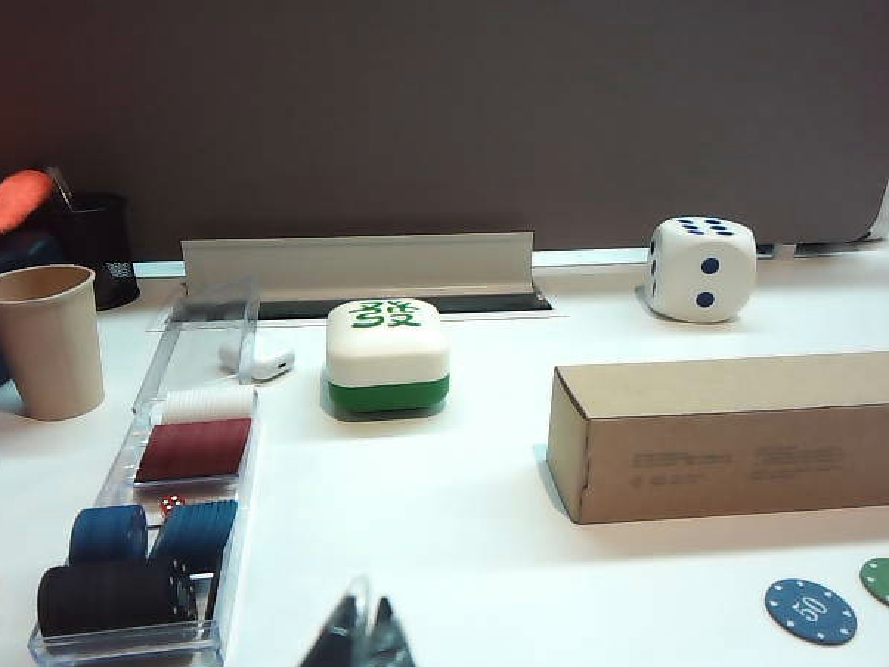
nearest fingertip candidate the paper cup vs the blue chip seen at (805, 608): the blue chip
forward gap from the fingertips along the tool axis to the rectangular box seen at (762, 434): 23.2 cm
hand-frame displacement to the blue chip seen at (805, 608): 18.3 cm right, 17.6 cm down, 15.5 cm forward
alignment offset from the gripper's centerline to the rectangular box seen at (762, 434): 18.5 cm right, 13.2 cm down
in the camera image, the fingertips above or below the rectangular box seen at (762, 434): below
